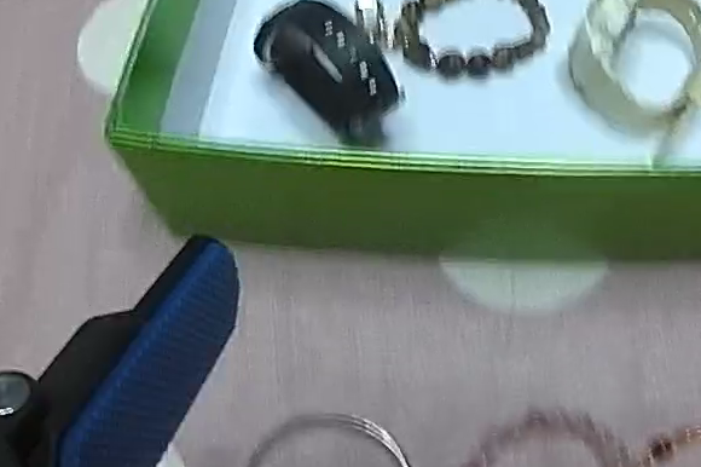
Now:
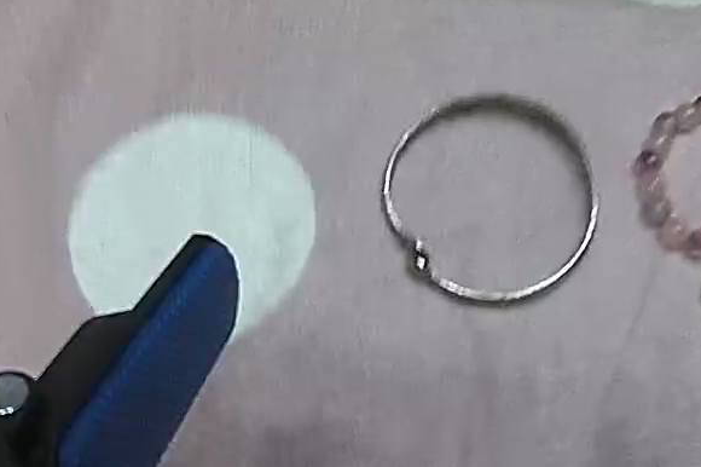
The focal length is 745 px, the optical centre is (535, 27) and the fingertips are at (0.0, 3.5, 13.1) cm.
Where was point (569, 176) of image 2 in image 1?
out of view
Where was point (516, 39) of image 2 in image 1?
[368, 353]
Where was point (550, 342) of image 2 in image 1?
out of view
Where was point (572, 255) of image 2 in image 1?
out of view
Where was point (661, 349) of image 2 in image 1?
out of view
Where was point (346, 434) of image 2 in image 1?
out of view
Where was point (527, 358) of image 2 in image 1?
out of view
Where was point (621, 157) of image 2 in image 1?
out of view
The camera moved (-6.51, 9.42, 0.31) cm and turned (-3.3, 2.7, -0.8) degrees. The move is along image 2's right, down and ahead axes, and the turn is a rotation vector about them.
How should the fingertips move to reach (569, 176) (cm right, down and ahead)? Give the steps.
Match in image 1: out of view, so can't triangulate
Depth by eye: about 20.9 cm
Right of the camera = (x - centre x) * depth / focal length = (569 - 535) * 20.9 / 745 = 1.0 cm
Down from the camera = (y - centre y) * depth / focal length = (176 - 27) * 20.9 / 745 = 4.2 cm
Offset = (right, down, depth) - fingertips = (1.0, 4.2, 20.9) - (0.0, 3.5, 13.1) = (1.0, 0.7, 7.8) cm
Between the fingers? no
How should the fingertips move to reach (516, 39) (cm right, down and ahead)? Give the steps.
Match in image 1: (368, 353)
Lens distortion: too large to triangulate
Depth by eye: about 23.6 cm
Right of the camera = (x - centre x) * depth / focal length = (516 - 535) * 23.6 / 745 = -0.6 cm
Down from the camera = (y - centre y) * depth / focal length = (39 - 27) * 23.6 / 745 = 0.4 cm
Offset = (right, down, depth) - fingertips = (-0.6, 0.4, 23.6) - (0.0, 3.5, 13.1) = (-0.6, -3.1, 10.5) cm
Between the fingers? no
